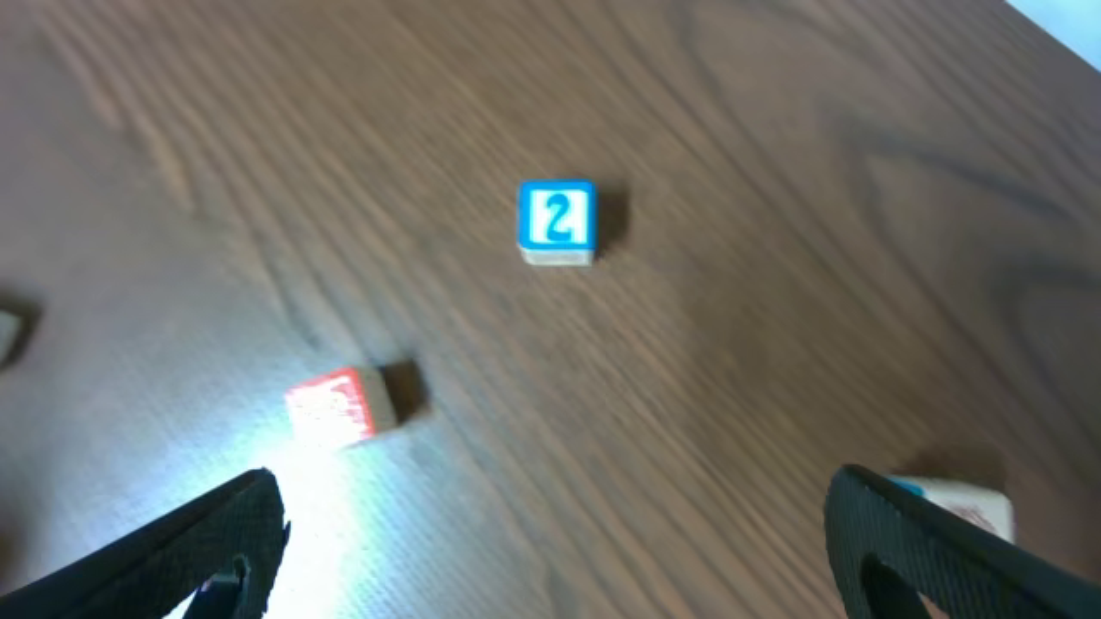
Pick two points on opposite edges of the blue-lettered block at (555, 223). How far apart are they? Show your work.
True size ~ 3.1 cm
Endpoints: (520, 223), (596, 223)
Size in the image = 596 - 520 = 76 px
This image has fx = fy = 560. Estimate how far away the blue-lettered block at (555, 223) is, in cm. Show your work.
Depth = focal length * true size / size in the image = 560 * 3.1 / 76 = 22.8 cm
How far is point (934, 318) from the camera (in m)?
0.246
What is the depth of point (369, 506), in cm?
24.8
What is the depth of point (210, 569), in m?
0.075
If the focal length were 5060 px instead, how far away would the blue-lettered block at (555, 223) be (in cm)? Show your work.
Depth = focal length * true size / size in the image = 5060 * 3.1 / 76 = 206.4 cm
